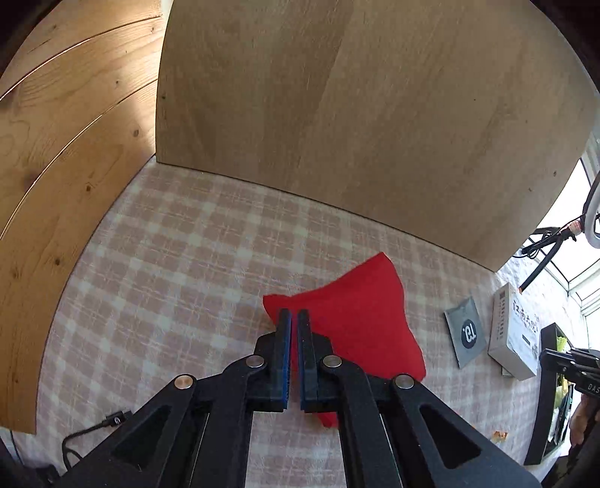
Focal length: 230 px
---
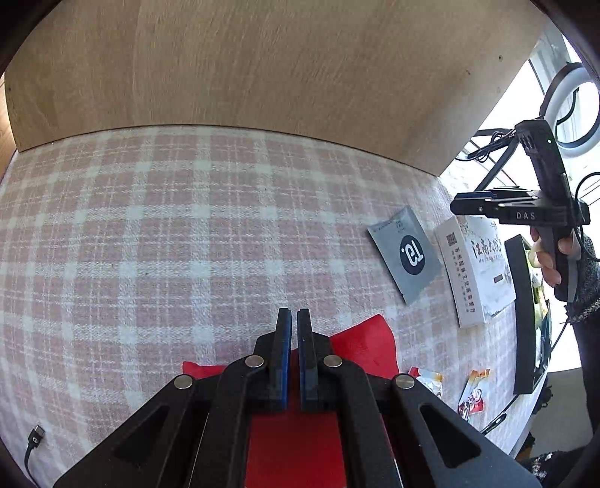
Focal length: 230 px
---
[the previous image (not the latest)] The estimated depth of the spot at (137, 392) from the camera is 11.6 cm.
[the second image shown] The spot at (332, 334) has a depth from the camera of 13.4 cm.
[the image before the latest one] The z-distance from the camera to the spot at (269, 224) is 21.6 cm.
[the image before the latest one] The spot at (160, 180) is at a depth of 21.0 cm.
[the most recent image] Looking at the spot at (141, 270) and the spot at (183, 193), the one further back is the spot at (183, 193).
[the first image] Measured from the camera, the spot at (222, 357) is 14.9 cm away.
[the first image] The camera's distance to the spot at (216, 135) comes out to 19.3 cm.
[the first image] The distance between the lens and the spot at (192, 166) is 22.0 cm.
